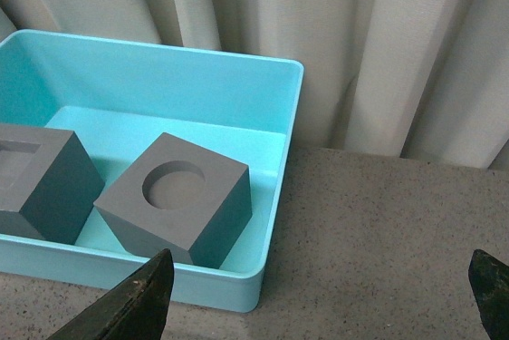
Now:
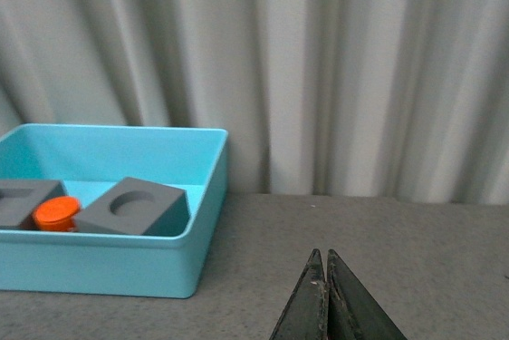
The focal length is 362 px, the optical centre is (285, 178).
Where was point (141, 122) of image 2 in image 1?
[181, 39]
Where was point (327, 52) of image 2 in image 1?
out of view
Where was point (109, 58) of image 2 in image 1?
out of view
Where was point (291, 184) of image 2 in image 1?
[377, 140]
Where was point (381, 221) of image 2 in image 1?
[498, 211]
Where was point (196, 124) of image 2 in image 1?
[257, 48]
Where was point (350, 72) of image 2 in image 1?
out of view
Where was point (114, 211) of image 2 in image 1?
[149, 194]
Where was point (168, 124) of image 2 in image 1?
[219, 45]
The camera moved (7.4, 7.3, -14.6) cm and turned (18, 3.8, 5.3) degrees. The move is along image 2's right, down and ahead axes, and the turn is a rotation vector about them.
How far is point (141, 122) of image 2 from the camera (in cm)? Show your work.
Match in image 1: (181, 39)
Lens distortion: small
Without the rotation = (181, 39) rotated by (-18, -3.8, -5.3) degrees = (155, 168)
Disparity in y = 168 − 122 = 46 px
Pixels from centre = 168 − 178 = -10 px
Depth = (focal length × move down − pixels from centre × move ahead) ÷ disparity = (362 × 7.3 − (-10) × (-14.6)) ÷ 46 = (2642.6 − 146) ÷ 46 = 2496.6 ÷ 46 = 54.3 cm
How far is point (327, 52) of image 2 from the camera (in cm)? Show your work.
Match in image 1: out of view, so can't triangulate
Estimated depth ≈ 48.2 cm
